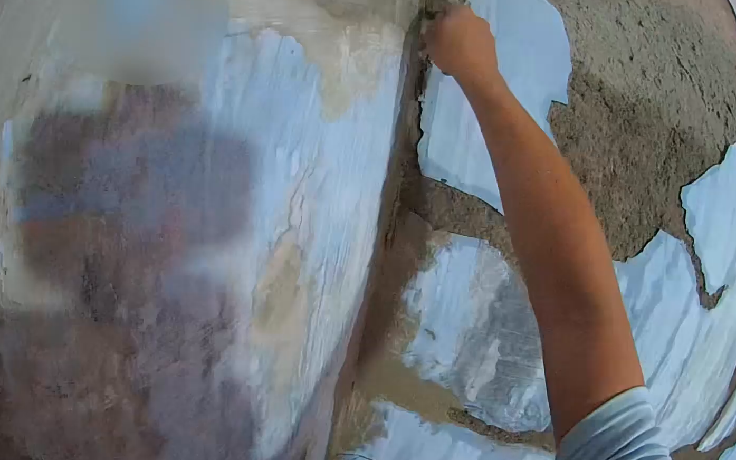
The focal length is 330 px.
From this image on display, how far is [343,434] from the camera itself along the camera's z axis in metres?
0.598

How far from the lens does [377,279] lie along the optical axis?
0.536 metres

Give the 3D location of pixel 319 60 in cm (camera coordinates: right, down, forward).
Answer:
(-3.0, -10.9, 18.6)

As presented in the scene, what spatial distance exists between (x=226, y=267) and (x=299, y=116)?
98mm

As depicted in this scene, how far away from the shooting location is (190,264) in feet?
0.412

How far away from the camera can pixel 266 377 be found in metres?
0.231

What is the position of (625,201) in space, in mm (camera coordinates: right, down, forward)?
(415, -60, 403)

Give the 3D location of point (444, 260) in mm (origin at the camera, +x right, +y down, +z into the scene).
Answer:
(121, 47, 500)

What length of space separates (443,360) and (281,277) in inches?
16.08

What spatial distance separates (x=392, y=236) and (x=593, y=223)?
0.330 metres

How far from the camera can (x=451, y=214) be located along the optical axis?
1.613ft

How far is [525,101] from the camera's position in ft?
1.440

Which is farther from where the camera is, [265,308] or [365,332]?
[365,332]

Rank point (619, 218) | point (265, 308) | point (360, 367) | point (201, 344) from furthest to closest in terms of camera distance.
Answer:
1. point (360, 367)
2. point (619, 218)
3. point (265, 308)
4. point (201, 344)

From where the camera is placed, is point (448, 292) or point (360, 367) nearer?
point (448, 292)

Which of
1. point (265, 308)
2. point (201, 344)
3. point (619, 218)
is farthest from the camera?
point (619, 218)

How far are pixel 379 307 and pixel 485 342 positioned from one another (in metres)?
0.194

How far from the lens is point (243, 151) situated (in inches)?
5.72

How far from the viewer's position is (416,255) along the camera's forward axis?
512 mm

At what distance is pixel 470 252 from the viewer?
487mm

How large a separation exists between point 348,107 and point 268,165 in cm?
11.4

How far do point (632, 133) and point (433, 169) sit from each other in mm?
361

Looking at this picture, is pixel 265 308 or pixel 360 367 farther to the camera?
pixel 360 367
